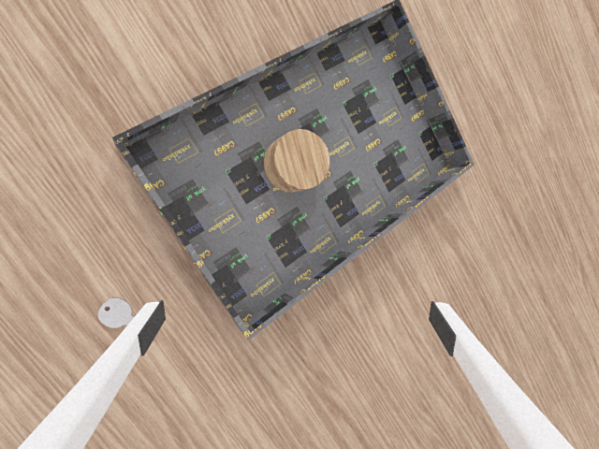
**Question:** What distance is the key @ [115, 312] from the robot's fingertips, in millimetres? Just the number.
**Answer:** 240

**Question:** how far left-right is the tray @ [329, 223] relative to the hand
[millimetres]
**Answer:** right 32

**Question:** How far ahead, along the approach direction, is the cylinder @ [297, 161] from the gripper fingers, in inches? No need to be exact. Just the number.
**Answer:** 9

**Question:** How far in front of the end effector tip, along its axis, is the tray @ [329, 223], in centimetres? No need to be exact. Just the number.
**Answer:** 25

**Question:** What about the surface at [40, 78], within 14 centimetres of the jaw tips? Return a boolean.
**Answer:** false

